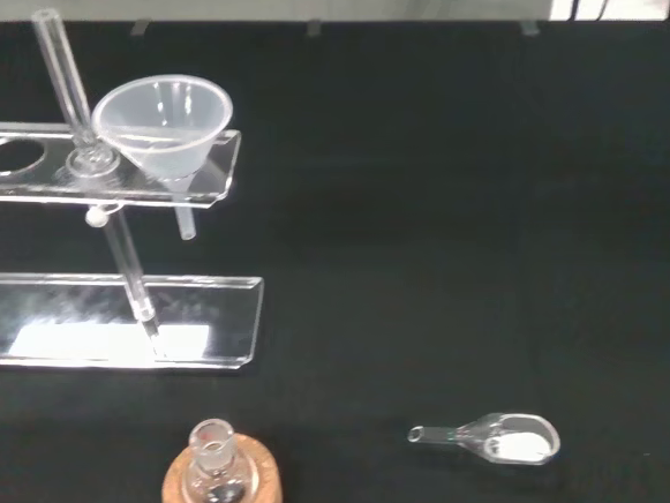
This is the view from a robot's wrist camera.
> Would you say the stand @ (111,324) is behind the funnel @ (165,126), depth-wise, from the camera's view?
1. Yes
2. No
1
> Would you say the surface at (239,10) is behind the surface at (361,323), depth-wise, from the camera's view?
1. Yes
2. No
1
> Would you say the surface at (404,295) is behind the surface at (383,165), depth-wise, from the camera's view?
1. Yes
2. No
2
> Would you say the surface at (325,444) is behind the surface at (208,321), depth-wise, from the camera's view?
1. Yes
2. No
2
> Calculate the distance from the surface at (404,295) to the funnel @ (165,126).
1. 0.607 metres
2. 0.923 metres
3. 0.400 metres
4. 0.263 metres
4
